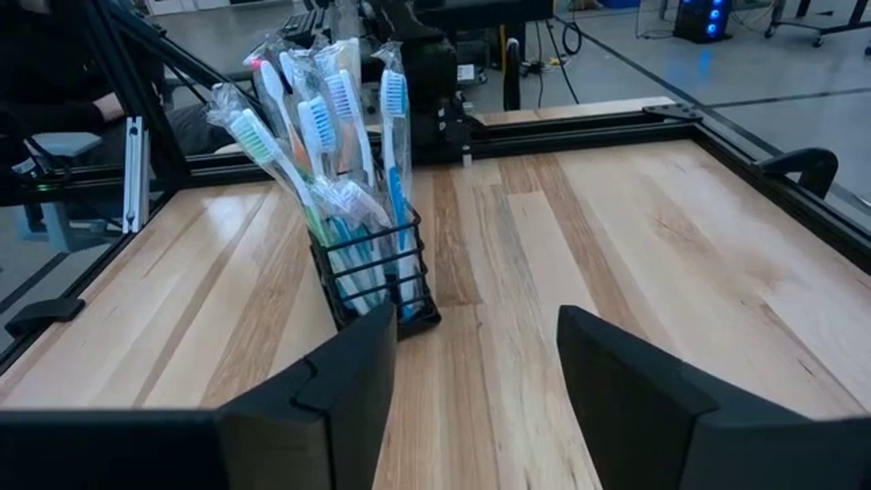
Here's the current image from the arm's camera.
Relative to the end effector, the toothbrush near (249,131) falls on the left.
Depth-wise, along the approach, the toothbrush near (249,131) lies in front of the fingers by 0.160 m.
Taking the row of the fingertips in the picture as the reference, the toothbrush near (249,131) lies above it.
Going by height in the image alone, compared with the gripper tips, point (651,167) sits higher.
